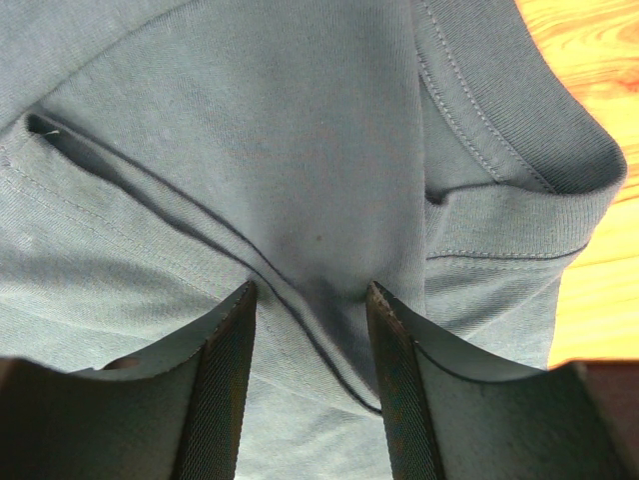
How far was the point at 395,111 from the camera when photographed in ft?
0.383

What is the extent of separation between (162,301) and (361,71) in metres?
0.110

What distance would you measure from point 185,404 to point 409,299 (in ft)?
0.326

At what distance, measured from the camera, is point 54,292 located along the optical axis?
0.462ft

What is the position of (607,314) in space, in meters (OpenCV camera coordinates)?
(0.119, 0.031, 0.156)

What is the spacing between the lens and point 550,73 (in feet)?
0.373

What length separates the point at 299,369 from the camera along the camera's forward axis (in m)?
0.160

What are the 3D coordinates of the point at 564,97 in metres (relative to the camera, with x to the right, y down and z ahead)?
(0.076, -0.043, 0.116)

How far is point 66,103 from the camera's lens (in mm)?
117

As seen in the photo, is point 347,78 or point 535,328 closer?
point 347,78

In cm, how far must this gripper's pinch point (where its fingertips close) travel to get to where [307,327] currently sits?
1.6

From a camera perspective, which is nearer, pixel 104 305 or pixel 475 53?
pixel 475 53

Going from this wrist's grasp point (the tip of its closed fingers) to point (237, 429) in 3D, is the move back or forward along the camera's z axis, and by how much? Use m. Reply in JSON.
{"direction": "back", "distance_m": 0.041}

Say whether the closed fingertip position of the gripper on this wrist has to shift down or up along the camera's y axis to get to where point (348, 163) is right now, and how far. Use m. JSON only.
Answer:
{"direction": "up", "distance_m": 0.044}

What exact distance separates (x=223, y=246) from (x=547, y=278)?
0.117 metres

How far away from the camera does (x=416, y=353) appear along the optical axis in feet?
0.262

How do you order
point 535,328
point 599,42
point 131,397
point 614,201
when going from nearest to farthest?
point 131,397
point 599,42
point 614,201
point 535,328

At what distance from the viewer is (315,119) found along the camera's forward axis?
11.9 centimetres

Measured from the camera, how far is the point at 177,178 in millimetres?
130

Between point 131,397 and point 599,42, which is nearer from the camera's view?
point 131,397

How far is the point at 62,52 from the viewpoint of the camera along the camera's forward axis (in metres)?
0.109

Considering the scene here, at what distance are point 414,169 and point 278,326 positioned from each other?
3.13 inches

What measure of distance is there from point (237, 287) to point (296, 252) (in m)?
0.027

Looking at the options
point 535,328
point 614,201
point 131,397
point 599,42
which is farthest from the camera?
point 535,328

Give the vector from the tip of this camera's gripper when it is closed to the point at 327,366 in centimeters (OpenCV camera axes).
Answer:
(0.6, 3.2, 0.9)

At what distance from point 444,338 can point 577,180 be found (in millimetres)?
76

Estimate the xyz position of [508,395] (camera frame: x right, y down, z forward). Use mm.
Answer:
(23, 18, 45)
